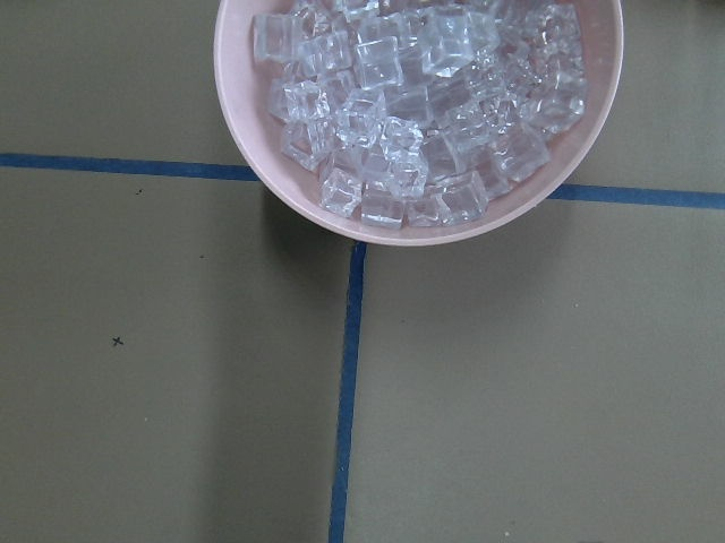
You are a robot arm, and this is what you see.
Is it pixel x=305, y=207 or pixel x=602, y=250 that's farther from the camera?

Pixel x=602, y=250.

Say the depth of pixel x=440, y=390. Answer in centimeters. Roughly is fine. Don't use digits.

Thirty-five centimetres.

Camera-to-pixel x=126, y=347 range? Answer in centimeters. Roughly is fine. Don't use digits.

Thirty-seven centimetres.

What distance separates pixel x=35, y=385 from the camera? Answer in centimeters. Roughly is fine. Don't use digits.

Thirty-eight centimetres.

